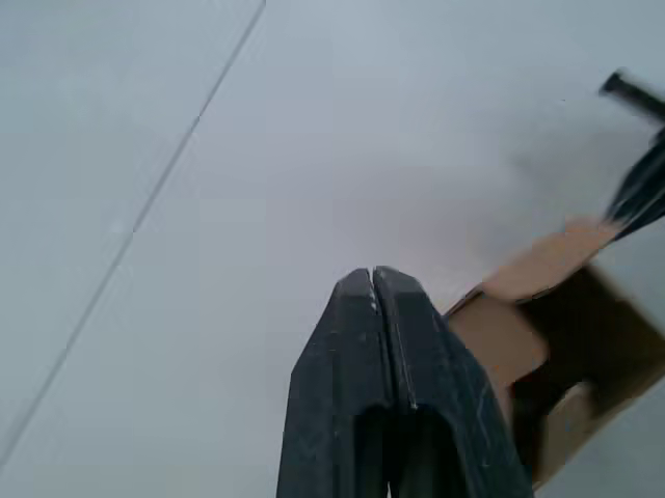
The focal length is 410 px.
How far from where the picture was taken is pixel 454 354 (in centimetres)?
6.5

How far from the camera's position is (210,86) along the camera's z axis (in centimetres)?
30.0

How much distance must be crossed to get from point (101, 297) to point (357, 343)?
0.703 ft

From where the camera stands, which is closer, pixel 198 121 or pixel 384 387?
pixel 384 387

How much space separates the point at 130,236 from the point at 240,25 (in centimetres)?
19.8

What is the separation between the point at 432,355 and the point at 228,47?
1.062ft

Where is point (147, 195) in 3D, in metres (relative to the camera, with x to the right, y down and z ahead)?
(-0.119, -0.032, 0.259)

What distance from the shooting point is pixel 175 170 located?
26.8 centimetres

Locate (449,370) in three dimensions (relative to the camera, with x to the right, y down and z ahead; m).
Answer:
(0.017, 0.019, 0.062)

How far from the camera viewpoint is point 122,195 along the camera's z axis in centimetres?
25.8

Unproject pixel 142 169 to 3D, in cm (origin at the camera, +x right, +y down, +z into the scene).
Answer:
(-12.5, -5.0, 26.6)

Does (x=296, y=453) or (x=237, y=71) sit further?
(x=237, y=71)

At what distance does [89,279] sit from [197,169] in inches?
3.69

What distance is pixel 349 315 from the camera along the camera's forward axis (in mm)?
72

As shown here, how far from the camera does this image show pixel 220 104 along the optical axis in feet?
0.965

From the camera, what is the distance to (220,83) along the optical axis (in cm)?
30.2

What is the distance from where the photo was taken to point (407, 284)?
0.255 feet

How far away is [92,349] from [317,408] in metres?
0.207

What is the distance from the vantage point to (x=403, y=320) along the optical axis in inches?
2.70

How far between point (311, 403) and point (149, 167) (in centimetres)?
25.0
